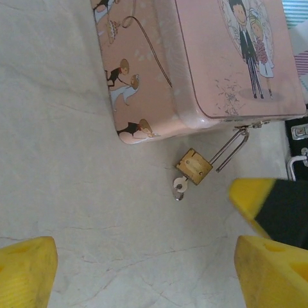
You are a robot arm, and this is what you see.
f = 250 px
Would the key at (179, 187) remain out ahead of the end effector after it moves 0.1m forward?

yes

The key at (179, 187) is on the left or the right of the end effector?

right

